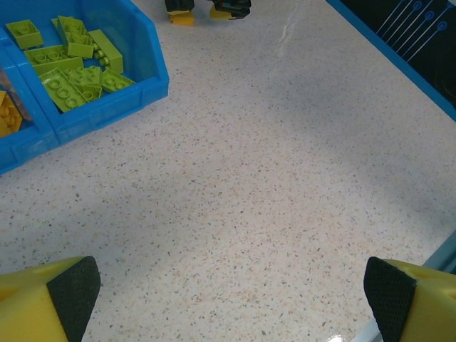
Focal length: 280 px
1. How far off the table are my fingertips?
22.6 cm
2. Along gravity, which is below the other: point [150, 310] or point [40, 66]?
Point [150, 310]
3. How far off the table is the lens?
32.0 cm
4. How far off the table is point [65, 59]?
2.8 cm
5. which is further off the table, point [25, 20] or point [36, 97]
Point [36, 97]
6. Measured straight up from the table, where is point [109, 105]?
5.2 cm
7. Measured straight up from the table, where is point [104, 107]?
5.2 cm
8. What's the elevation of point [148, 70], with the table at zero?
5.4 cm
